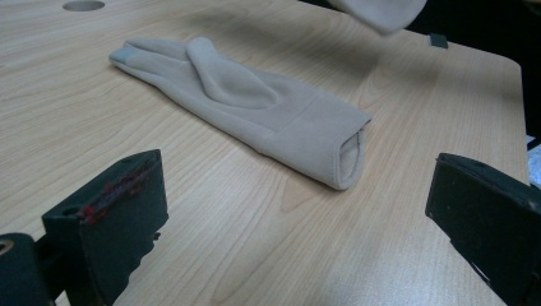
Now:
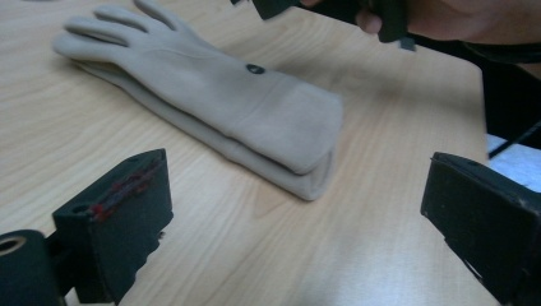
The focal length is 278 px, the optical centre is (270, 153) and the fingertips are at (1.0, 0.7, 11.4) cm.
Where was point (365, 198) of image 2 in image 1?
[394, 195]
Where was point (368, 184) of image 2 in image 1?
[396, 181]
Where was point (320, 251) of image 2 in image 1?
[348, 246]
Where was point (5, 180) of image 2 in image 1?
[56, 172]
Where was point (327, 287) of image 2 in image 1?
[354, 282]
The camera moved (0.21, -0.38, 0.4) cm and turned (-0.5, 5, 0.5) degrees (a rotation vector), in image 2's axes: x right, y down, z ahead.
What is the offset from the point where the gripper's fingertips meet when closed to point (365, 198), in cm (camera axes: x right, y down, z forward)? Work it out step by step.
In image 1: (394, 195)
Lens distortion: small
Corrected for the turn = (394, 195) rotated by (0.5, -5, -0.5) degrees = (366, 190)
Parallax in y = 190 - 198 = -8 px, too small to triangulate
Depth ≈ 17.4 cm
Right of the camera = (x - centre x) · depth / focal length = (365 - 270) · 17.4 / 278 = 5.9 cm
Down from the camera = (y - centre y) · depth / focal length = (198 - 153) · 17.4 / 278 = 2.8 cm
From the fingertips = (right, down, depth) - fingertips = (5.9, 2.8, 17.4) - (1.0, 0.7, 11.4) = (4.9, 2.1, 6.0) cm
Between the fingers? no
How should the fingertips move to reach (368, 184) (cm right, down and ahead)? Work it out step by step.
In image 1: (396, 181)
Lens distortion: small
Corrected for the turn = (396, 181) rotated by (0.5, -5, -0.5) degrees = (368, 177)
Parallax in y = 177 - 184 = -7 px, too small to triangulate
Depth ≈ 18.3 cm
Right of the camera = (x - centre x) · depth / focal length = (368 - 270) · 18.3 / 278 = 6.5 cm
Down from the camera = (y - centre y) · depth / focal length = (184 - 153) · 18.3 / 278 = 2.0 cm
From the fingertips = (right, down, depth) - fingertips = (6.5, 2.0, 18.3) - (1.0, 0.7, 11.4) = (5.5, 1.3, 6.9) cm
Between the fingers? no
